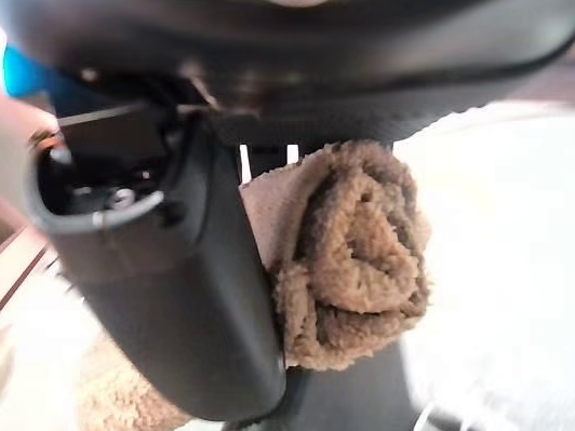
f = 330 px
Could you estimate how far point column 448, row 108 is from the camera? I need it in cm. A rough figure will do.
That's 6 centimeters.
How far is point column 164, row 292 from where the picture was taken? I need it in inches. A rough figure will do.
It's 3 inches away.
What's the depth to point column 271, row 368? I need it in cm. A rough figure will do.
It's 8 centimeters away.
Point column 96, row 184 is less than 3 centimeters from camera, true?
No.
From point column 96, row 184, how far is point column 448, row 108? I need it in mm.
69 millimeters or so.
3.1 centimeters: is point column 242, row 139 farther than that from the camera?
Yes.
